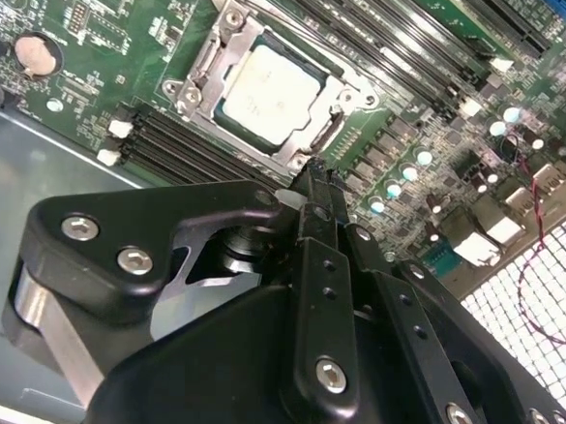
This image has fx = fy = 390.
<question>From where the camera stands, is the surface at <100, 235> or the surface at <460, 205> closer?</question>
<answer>The surface at <100, 235>, I think.</answer>
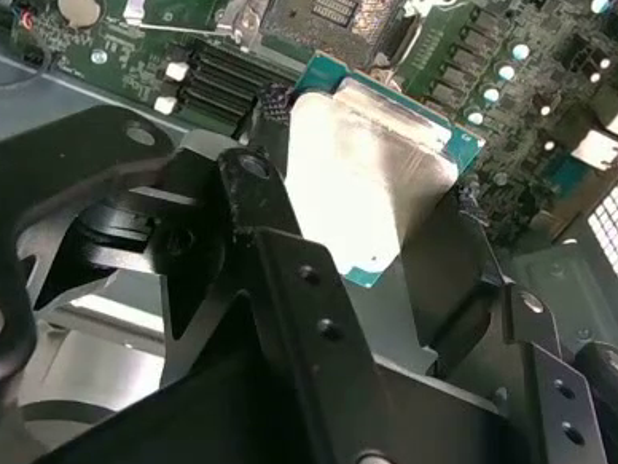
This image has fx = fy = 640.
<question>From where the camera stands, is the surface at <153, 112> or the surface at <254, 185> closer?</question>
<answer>The surface at <254, 185>, I think.</answer>
